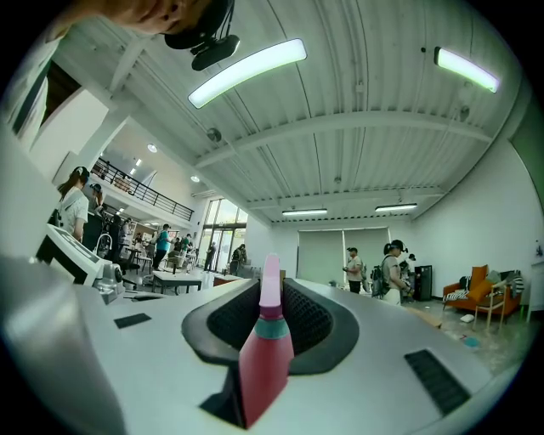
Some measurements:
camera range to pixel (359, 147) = 5.5 feet
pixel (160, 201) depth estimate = 18.2 feet
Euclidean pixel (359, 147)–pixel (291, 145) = 3.7 feet
